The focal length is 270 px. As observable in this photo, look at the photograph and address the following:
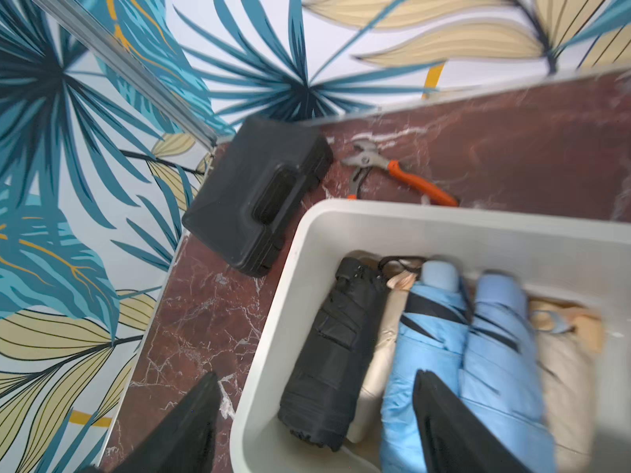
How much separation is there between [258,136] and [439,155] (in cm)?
29.1

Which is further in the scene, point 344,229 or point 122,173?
point 122,173

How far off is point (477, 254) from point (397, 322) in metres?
0.091

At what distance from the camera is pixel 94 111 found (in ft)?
1.572

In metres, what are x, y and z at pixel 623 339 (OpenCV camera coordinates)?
(0.256, 0.080, 0.220)

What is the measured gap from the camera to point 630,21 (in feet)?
0.966

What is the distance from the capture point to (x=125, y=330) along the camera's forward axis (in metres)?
0.542

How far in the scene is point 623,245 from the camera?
0.478 ft

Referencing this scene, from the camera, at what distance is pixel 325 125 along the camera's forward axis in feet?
1.618

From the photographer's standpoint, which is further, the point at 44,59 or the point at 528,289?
the point at 44,59

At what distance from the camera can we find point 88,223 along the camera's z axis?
18.86 inches

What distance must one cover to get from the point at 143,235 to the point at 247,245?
32.3cm

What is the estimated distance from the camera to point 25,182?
0.407m

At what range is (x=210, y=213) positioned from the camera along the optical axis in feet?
1.447

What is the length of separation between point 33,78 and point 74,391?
0.487 metres

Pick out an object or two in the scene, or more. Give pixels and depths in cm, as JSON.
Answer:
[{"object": "black folded umbrella", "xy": [333, 348], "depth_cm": 23.7}]

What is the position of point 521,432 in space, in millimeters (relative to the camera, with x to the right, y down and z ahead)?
(136, 121, 176)
